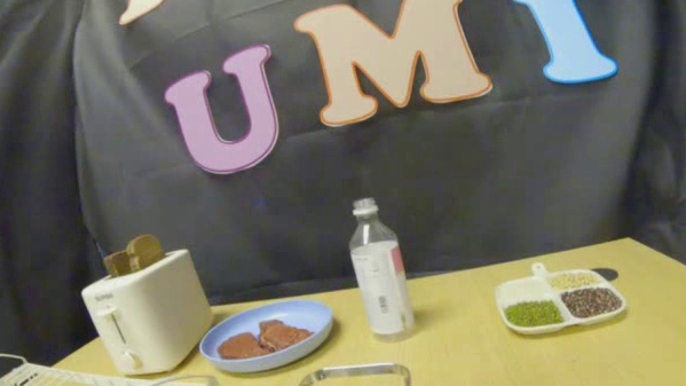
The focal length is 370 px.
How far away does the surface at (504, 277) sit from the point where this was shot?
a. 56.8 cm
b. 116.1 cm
a
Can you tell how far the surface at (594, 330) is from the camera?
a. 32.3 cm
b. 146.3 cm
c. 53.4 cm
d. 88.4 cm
a
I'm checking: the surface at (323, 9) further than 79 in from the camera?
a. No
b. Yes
a
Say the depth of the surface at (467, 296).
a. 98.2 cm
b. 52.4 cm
b
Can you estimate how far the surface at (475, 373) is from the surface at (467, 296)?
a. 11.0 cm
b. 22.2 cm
b
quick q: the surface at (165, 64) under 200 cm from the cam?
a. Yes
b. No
a
